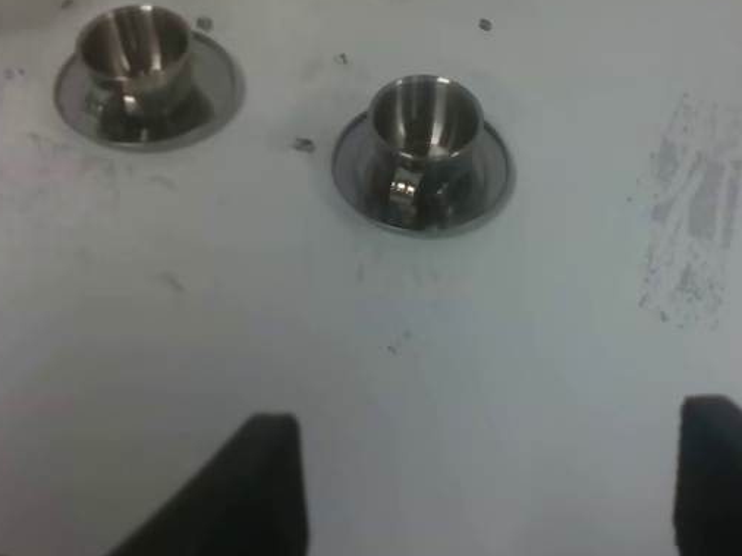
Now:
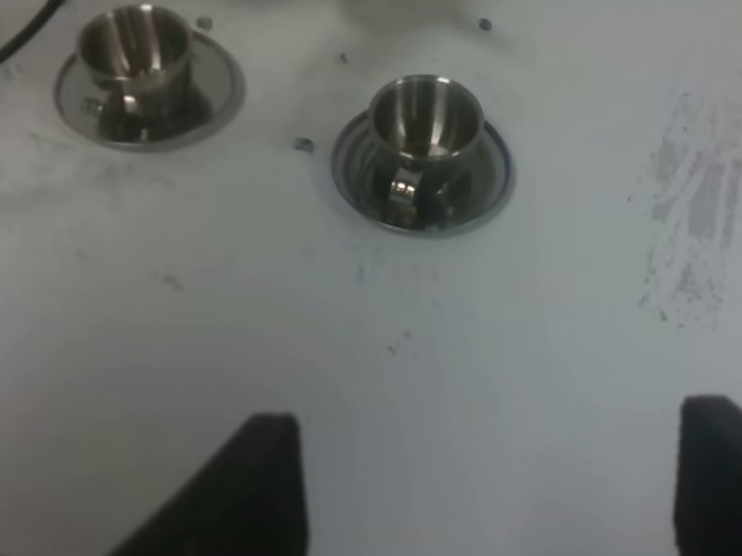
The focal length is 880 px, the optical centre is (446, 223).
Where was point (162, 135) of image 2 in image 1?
[162, 135]
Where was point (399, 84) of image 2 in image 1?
[399, 84]
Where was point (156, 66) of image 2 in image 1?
[156, 67]
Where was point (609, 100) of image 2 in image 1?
[609, 100]
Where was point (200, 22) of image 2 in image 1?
[200, 22]
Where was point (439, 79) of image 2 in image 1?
[439, 80]
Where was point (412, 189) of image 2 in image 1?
[412, 190]
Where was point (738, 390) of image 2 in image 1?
[738, 390]
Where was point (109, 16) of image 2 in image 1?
[109, 17]
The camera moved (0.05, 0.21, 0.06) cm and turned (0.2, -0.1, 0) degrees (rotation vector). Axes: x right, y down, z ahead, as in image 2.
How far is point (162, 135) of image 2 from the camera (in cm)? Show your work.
Match in image 1: (162, 135)
Lens distortion: small
With the camera's turn undone = (162, 135) rotated by (-0.2, 0.1, 0) degrees = (164, 138)
Parallax in y = 138 − 135 = 3 px, too small to triangulate
Estimated depth ≈ 46.9 cm
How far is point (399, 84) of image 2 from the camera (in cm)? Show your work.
Match in image 1: (399, 84)
Lens distortion: small
With the camera's turn undone = (399, 84) rotated by (-0.2, 0.1, 0) degrees = (401, 87)
Parallax in y = 87 − 84 = 3 px, too small to triangulate
Estimated depth ≈ 45.4 cm
